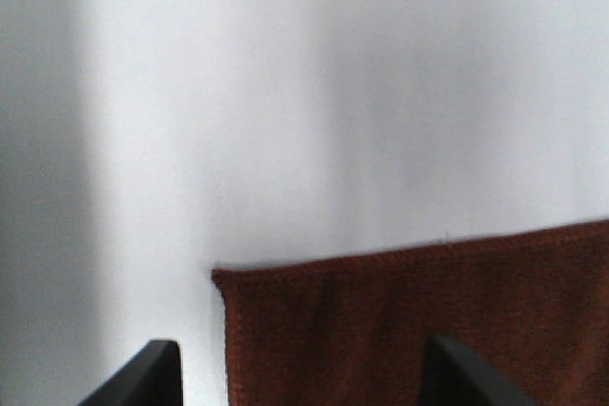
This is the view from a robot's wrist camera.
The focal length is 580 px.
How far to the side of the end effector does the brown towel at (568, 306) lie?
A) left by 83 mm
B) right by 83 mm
B
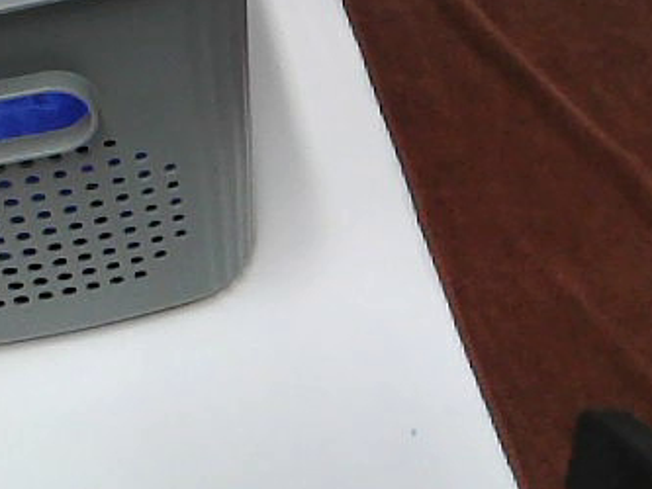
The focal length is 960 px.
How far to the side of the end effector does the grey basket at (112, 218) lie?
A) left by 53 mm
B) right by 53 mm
A
